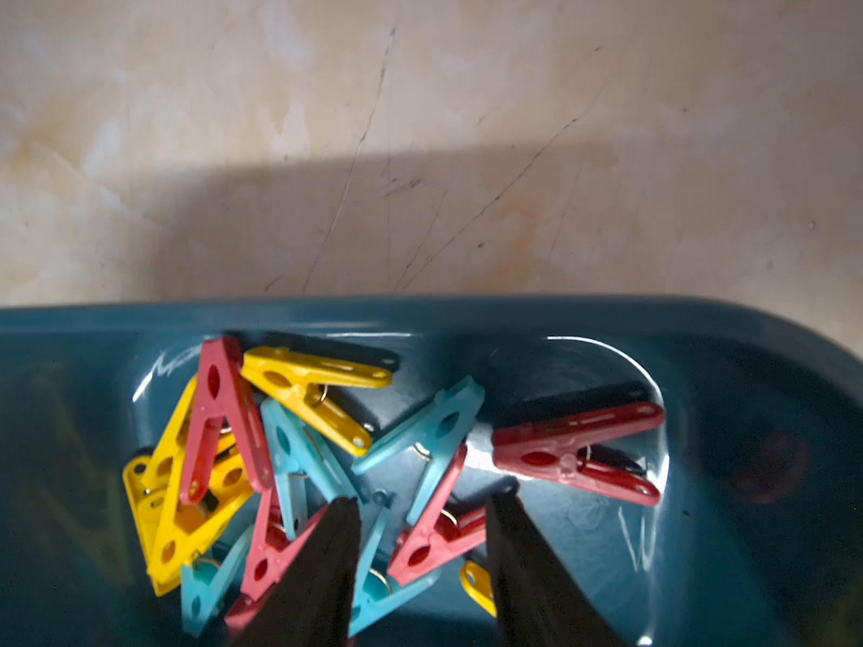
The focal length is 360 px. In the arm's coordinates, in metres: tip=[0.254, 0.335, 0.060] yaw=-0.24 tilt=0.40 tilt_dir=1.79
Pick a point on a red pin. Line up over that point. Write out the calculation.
Red pin: pixel (435, 537)
Where the gripper would land: (437, 458)
Error right in the image: about -0.001 m
Error up in the image: about -0.029 m
Image right, in the arm's axes = (cos(yaw), sin(yaw)) = (cos(-0.24), sin(-0.24)) = (0.971, -0.238)
Image up, in the arm's axes = (-sin(yaw), cos(yaw)) = (0.238, 0.971)
Move = error right * image right + error up * image up = -0.001 * (0.971, -0.238) + (-0.029) * (0.238, 0.971) = (-0.008, -0.028) m
New position = tip + move = (0.254, 0.335) + (-0.008, -0.028) = (0.246, 0.307) m
Distance to move = sqrt((-0.008)^2 + (-0.028)^2) = 0.029 m
Lined up to begin with (within 0.02 m)? 0.029 >= 0.02, so no
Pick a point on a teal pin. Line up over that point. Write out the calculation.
Teal pin: pixel (381, 612)
Where the gripper would land: (437, 458)
Error right in the image: about -0.022 m
Error up in the image: about -0.062 m
Image right, in the arm's axes = (cos(yaw), sin(yaw)) = (cos(-0.24), sin(-0.24)) = (0.971, -0.238)
Image up, in the arm's axes = (-sin(yaw), cos(yaw)) = (0.238, 0.971)
Move = error right * image right + error up * image up = -0.022 * (0.971, -0.238) + (-0.062) * (0.238, 0.971) = (-0.036, -0.055) m
New position = tip + move = (0.254, 0.335) + (-0.036, -0.055) = (0.218, 0.280) m
Distance to move = sqrt((-0.036)^2 + (-0.055)^2) = 0.066 m
Lined up to begin with (within 0.02 m)? 0.066 >= 0.02, so no
